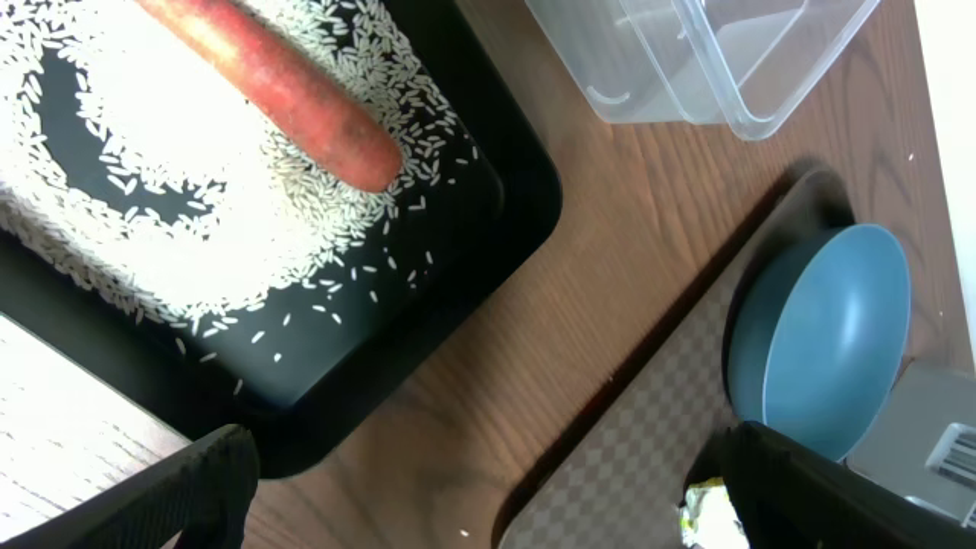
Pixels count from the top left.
Compared with the fingertips, the carrot near [333, 130] sits off to the side by 0.061m to the left.
With respect to the fingers, the black tray near [302, 409] is located on the left.
The side of the gripper that the pale blue bowl near [821, 322] is on is the right.
